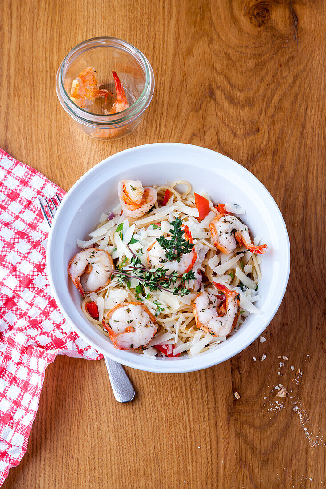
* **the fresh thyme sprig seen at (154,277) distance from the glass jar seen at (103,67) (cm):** 23
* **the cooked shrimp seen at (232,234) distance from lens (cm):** 45
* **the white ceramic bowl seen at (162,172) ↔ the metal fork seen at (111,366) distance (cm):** 18
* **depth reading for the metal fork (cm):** 49
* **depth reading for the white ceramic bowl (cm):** 48
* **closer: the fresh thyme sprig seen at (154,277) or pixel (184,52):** fresh thyme sprig seen at (154,277)
